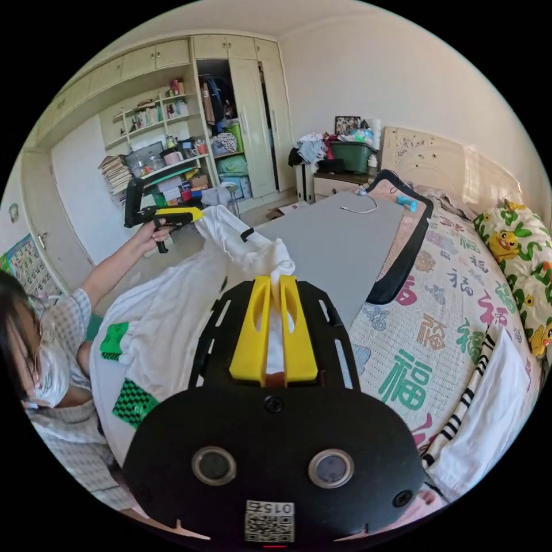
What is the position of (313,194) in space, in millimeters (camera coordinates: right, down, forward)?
(449, -1004, 1732)

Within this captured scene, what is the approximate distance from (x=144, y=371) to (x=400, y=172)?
2168 mm

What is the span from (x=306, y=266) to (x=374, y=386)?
0.32 m

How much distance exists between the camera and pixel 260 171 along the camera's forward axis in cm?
204.3

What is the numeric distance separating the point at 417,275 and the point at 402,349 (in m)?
0.26

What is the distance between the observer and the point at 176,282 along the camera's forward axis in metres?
0.44

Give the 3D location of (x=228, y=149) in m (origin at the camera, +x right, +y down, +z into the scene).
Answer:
(-0.607, -1.674, 1.644)

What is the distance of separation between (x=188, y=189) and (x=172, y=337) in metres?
2.34

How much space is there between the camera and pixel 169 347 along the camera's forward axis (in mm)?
273

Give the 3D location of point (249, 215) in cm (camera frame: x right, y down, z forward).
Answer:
(-36.9, -89.3, 214.8)

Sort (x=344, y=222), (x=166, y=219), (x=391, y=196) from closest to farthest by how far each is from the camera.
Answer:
(x=166, y=219)
(x=344, y=222)
(x=391, y=196)

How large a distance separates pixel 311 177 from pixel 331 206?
1.15 meters

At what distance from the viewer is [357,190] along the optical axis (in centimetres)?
101.2

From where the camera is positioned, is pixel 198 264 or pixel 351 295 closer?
pixel 351 295

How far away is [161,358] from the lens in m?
0.25

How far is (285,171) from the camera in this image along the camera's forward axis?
7.267 feet

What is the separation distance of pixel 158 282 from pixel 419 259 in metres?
0.87

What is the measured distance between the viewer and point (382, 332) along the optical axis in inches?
10.79

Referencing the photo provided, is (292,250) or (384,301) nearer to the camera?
(384,301)

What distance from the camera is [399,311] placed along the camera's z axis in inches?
11.77

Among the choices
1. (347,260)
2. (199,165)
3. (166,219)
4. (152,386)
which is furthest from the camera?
(199,165)

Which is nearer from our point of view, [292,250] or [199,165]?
[292,250]

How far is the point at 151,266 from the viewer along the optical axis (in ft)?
5.10
